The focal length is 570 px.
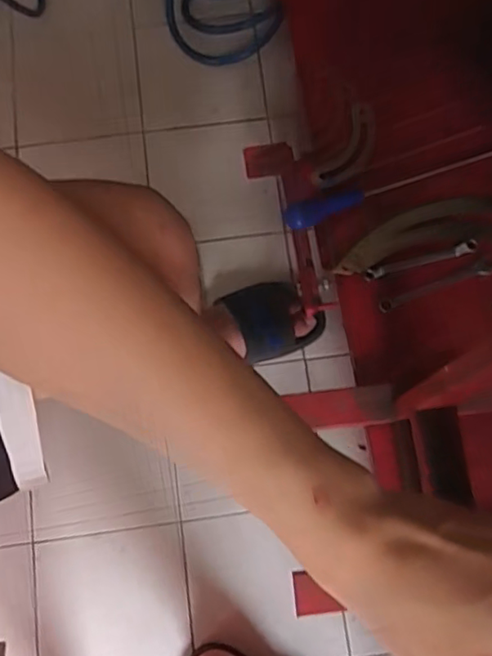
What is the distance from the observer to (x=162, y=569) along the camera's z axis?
752 mm

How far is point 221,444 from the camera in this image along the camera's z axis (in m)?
0.233

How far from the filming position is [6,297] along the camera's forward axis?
25.2 centimetres

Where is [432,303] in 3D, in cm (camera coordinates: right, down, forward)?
(21.0, -2.7, 62.9)

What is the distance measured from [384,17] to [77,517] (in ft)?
2.891

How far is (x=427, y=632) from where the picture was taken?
0.732 feet

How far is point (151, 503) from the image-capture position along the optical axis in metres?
0.765

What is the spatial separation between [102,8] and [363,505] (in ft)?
3.189

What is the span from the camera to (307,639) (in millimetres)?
711

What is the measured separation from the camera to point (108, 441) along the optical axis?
0.758m

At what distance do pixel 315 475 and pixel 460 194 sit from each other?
0.520m

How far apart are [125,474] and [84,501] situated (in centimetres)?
6.5

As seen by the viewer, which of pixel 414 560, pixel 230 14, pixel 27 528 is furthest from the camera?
pixel 230 14

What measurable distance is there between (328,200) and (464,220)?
0.157m

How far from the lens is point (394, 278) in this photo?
63.6cm

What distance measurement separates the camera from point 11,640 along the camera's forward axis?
28.68 inches

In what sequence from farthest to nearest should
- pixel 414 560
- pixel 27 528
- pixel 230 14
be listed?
pixel 230 14, pixel 27 528, pixel 414 560

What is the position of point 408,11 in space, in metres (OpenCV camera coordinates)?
(0.253, -0.494, 0.889)

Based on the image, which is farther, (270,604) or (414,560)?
(270,604)

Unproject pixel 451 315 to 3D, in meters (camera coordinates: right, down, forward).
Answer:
(0.229, -0.014, 0.623)

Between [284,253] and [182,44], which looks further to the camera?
[182,44]

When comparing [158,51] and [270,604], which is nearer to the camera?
[270,604]

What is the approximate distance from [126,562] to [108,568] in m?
0.025
